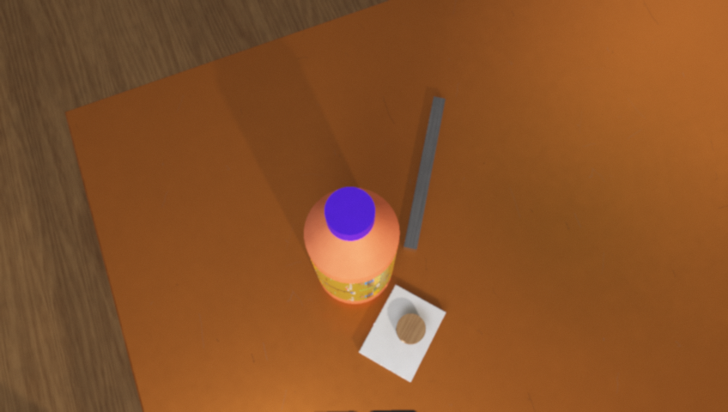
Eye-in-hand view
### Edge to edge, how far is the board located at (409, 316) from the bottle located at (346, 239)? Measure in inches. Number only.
0.2

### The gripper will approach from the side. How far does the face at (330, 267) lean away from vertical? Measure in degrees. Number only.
33

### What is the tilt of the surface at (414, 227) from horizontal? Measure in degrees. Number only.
0

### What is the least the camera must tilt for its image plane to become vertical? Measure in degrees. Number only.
71

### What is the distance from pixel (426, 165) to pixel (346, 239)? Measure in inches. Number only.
6.9

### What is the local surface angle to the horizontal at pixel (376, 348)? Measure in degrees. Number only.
0

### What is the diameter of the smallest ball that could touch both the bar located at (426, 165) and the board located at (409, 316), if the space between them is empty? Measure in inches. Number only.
1.3

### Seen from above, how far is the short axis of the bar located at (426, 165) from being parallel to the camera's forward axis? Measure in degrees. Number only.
78

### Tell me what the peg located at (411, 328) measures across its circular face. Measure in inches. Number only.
0.9

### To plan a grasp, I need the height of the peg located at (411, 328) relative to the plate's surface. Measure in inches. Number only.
0.4

